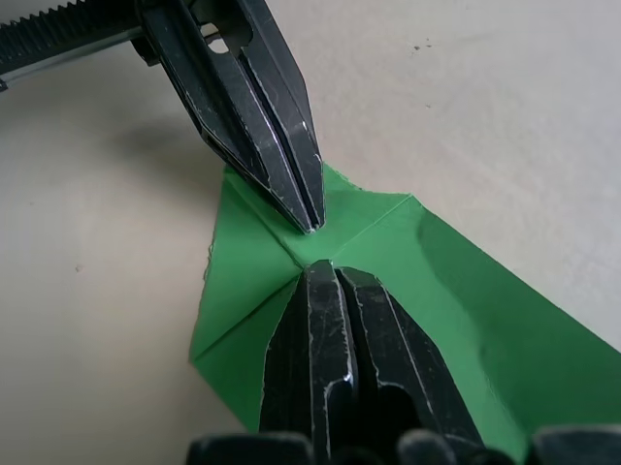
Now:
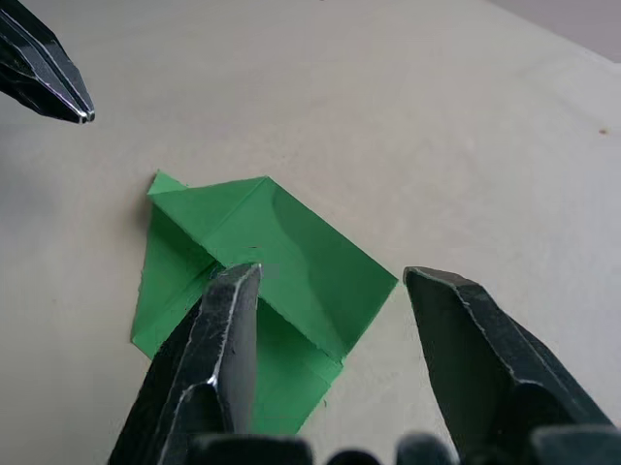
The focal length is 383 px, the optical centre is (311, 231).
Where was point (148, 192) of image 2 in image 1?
moved
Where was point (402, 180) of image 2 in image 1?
[608, 157]
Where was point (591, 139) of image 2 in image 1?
out of view
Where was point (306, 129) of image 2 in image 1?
[447, 60]
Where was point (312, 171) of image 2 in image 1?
[463, 123]
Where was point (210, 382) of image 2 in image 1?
on the gripper
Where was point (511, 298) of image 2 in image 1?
out of view
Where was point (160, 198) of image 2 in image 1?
moved
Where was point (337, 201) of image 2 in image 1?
[506, 174]
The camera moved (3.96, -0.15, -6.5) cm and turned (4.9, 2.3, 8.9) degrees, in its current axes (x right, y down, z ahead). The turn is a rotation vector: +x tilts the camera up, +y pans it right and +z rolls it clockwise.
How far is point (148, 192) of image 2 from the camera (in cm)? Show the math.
Same point in image 1: it moved, so can't triangulate
Depth ≈ 19.6 cm
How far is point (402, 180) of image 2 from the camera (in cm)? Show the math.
Same point in image 1: (608, 157)
Lens distortion: small
Corrected for the turn = (608, 157) rotated by (-4.9, -2.3, -8.9) degrees = (568, 150)
Shift in x = 568 − 402 = 166 px
Pixels from centre = 568 − 311 = 257 px
Depth = (focal length × move right − pixels from centre × move ahead) ÷ shift = (383 × 3.96 − 257 × (-6.5)) ÷ 166 = (1516.68 − (-1670.5)) ÷ 166 = 3187.18 ÷ 166 = 19.2 cm
